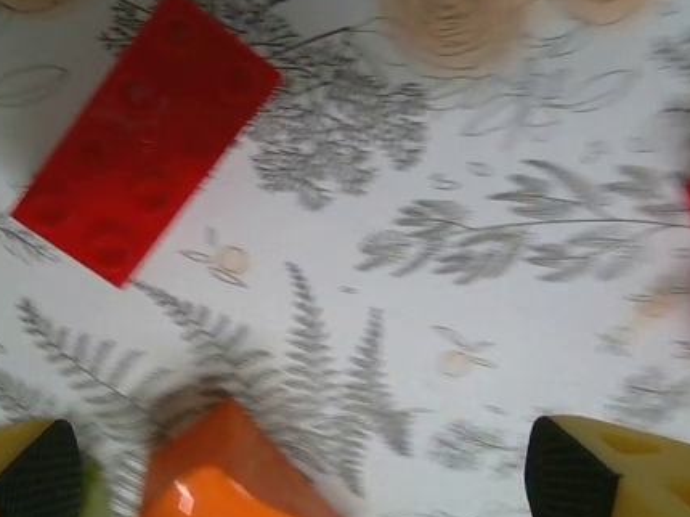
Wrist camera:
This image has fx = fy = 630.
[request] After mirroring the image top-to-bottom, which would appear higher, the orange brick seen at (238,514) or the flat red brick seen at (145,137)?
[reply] The orange brick
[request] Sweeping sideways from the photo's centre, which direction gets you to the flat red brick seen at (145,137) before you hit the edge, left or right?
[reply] Left
